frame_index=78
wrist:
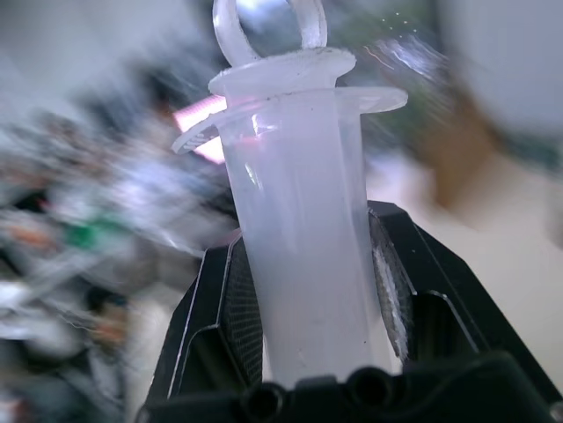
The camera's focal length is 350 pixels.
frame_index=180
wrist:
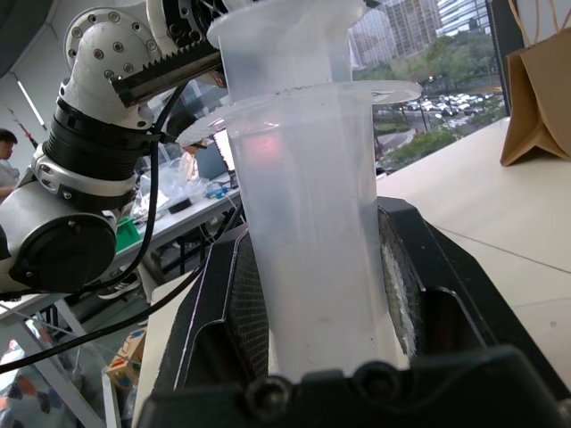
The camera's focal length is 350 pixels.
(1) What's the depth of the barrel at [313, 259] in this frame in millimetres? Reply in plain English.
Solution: It's roughly 81 mm from the lens.
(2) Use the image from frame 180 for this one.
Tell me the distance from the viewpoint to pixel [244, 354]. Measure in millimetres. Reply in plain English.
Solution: 65 mm from the camera.
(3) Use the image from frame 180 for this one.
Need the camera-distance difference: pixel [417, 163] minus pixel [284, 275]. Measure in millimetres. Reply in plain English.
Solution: It's 651 mm deeper.
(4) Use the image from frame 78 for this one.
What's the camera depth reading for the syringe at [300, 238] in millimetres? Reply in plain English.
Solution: That's 80 mm.
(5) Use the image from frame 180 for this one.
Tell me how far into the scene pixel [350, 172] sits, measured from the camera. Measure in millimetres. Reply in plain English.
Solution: It's roughly 78 mm from the lens.
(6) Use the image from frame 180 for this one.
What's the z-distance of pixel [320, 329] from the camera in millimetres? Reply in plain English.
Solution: It's 85 mm away.
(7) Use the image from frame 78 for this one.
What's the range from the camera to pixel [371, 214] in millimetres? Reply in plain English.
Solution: Its depth is about 85 mm.
